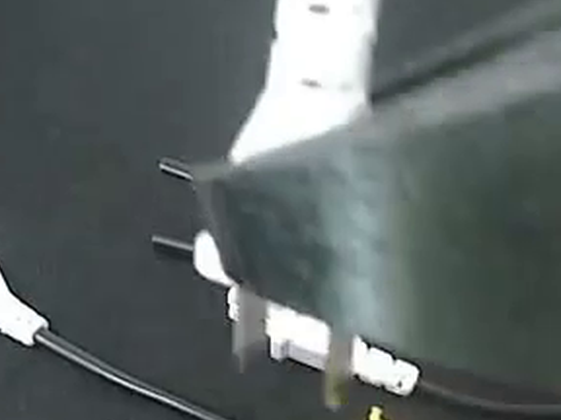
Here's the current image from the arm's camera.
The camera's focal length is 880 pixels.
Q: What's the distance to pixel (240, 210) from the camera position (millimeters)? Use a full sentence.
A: The depth of pixel (240, 210) is 96 millimeters.
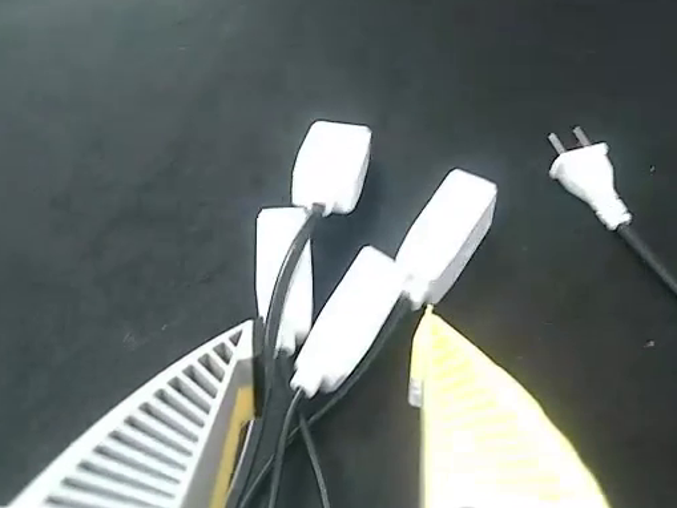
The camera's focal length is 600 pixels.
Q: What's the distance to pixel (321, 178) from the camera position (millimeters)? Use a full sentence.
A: The depth of pixel (321, 178) is 253 millimeters.
